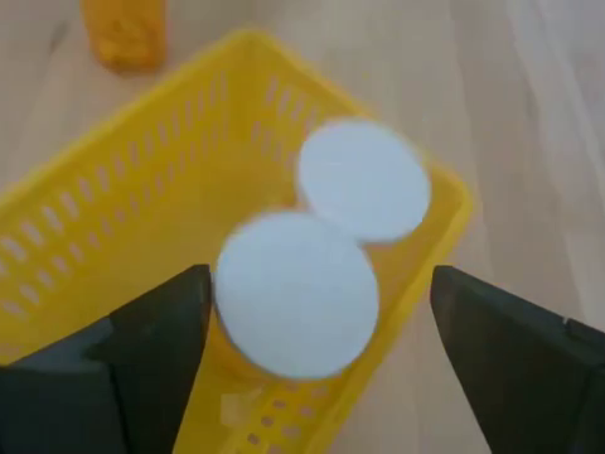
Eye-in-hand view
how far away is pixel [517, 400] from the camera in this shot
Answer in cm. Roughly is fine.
The camera is separated from pixel [517, 400] by 8cm.
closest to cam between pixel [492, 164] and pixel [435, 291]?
Comparing pixel [492, 164] and pixel [435, 291], the smaller distance from the camera belongs to pixel [435, 291].
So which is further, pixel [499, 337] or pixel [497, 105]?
Given pixel [499, 337] and pixel [497, 105], the farther one from the lens is pixel [497, 105].
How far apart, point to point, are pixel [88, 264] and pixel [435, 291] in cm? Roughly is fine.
The 3D distance between pixel [88, 264] and pixel [435, 291] comes to 13cm.
